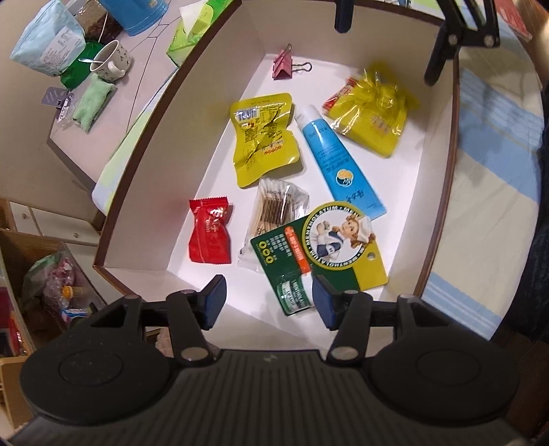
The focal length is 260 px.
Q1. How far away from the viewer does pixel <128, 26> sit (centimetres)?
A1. 44.0 centimetres.

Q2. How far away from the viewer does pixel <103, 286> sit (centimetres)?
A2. 78.7 centimetres.

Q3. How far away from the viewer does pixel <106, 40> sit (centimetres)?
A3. 49.4 centimetres.

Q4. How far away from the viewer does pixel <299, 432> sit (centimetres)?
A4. 3.4 centimetres.

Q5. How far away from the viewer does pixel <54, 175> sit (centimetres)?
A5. 92.2 centimetres.

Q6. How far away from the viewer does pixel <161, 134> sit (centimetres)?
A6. 22.1 centimetres.

